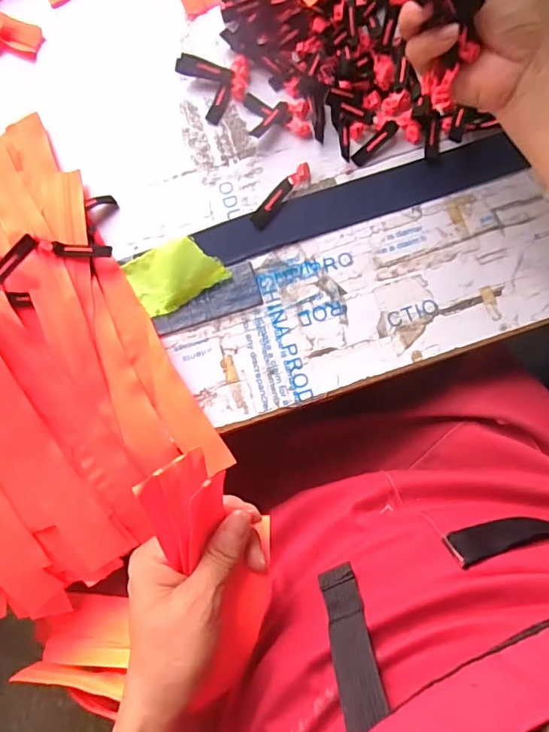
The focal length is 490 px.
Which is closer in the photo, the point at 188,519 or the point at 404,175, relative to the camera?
the point at 188,519

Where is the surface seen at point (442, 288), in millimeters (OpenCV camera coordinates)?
(139, -64, 402)

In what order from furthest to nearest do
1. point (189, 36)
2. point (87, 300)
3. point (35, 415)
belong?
1. point (189, 36)
2. point (87, 300)
3. point (35, 415)

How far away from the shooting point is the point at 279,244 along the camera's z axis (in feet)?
1.354

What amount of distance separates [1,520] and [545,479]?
41.3cm

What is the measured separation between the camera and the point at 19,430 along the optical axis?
0.352 meters

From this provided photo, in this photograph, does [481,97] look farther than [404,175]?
No

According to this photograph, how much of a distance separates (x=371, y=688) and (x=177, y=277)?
0.307 metres

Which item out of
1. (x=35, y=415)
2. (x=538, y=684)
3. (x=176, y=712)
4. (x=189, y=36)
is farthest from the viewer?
(x=189, y=36)

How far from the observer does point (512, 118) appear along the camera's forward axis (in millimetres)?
325

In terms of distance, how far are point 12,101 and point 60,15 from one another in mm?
96

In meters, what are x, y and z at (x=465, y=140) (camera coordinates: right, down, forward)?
(0.165, -0.194, 0.418)

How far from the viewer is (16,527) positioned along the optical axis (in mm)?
363

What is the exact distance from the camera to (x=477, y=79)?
0.322 metres

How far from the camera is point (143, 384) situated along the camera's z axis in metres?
0.390

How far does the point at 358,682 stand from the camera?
26.6 centimetres

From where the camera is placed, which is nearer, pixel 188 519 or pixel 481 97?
pixel 188 519

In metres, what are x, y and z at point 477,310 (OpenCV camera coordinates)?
(0.166, -0.045, 0.397)

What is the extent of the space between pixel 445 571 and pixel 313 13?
46.2cm

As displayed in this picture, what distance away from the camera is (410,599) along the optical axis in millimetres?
302

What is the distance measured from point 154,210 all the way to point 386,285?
8.27 inches

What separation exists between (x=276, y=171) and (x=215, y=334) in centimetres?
15.4

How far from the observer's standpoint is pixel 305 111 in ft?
1.395
